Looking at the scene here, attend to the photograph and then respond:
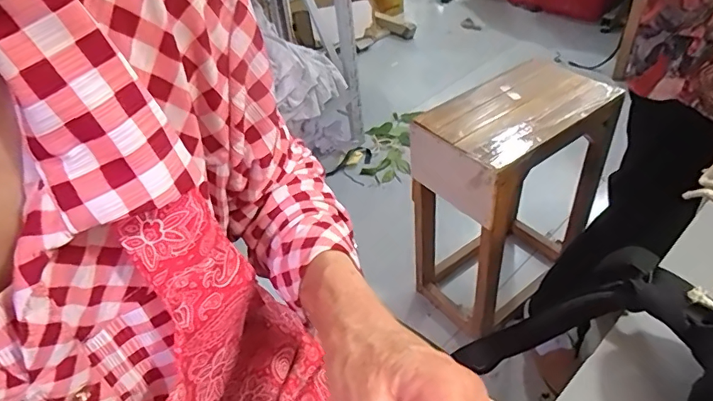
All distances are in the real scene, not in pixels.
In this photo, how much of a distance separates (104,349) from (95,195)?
0.360 ft

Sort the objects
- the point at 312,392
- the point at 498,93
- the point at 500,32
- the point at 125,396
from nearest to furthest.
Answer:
the point at 125,396 → the point at 312,392 → the point at 498,93 → the point at 500,32

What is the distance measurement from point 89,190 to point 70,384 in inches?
4.57

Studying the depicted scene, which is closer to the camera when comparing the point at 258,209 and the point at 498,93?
the point at 258,209

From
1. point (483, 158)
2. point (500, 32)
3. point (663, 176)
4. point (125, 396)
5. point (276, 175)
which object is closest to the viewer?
point (125, 396)

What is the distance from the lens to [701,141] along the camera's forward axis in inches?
27.74

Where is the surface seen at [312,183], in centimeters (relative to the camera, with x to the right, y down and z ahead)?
(-3.2, -1.2, 35.6)

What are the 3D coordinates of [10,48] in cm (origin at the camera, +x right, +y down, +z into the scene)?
(-11.5, -5.0, 16.2)

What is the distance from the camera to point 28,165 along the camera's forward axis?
190 mm

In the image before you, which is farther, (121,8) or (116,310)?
(116,310)

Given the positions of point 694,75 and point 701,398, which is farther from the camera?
point 694,75

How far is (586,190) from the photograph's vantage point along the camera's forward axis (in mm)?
1146

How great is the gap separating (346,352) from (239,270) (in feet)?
0.33

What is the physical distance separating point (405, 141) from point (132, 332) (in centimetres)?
162.5

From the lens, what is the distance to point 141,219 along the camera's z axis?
0.23 meters

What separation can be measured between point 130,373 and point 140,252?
0.303 ft

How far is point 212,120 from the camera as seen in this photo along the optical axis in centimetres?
26.3

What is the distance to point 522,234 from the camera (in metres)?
1.42

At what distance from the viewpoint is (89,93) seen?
0.18 meters

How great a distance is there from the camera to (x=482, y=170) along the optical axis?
2.883ft

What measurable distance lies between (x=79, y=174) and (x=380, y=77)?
99.25 inches

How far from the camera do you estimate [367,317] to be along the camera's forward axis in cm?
24.2

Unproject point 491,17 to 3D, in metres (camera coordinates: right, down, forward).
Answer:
(0.712, -0.963, 2.567)
